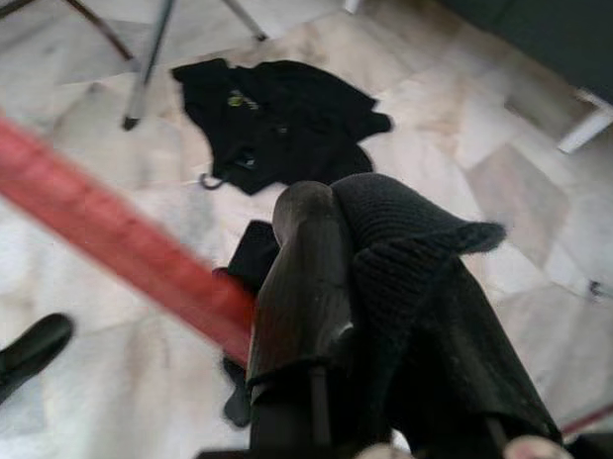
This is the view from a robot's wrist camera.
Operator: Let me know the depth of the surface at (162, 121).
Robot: 93.0cm
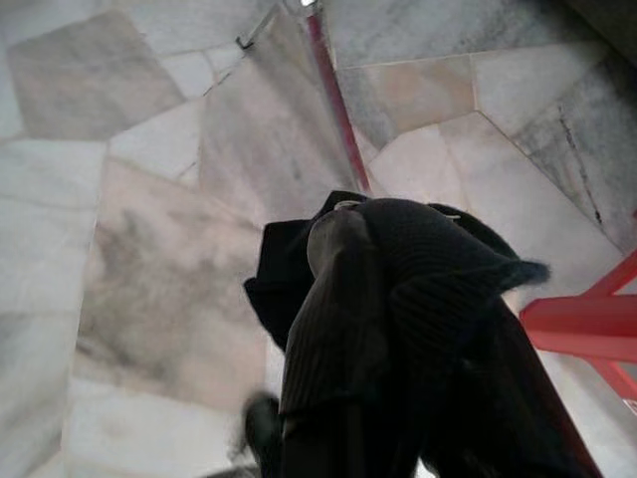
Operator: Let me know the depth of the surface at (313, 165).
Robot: 72.5cm
